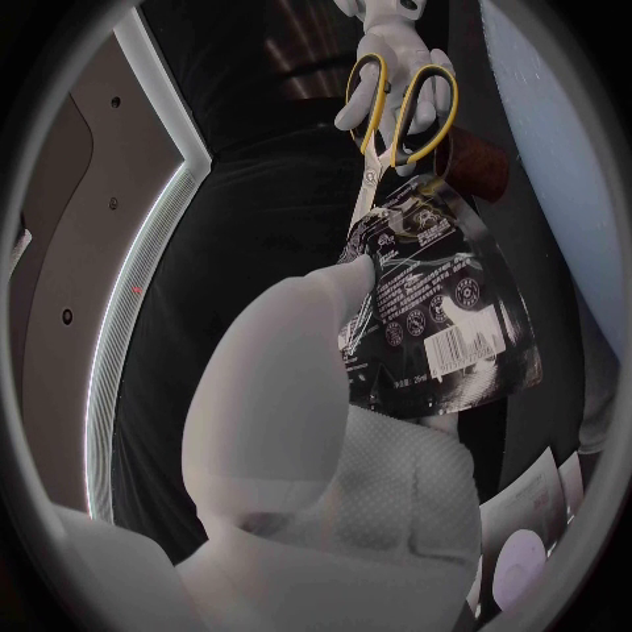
Tell me if pixel (174, 328) is beyond 50 inches from the camera.
Answer:
no
Along the viewing direction, how far away is pixel (320, 221)? I need it in inches.
Answer:
27.6
Can you tell how far pixel (219, 183) is from the camera? I need it in inches.
Answer:
41.2
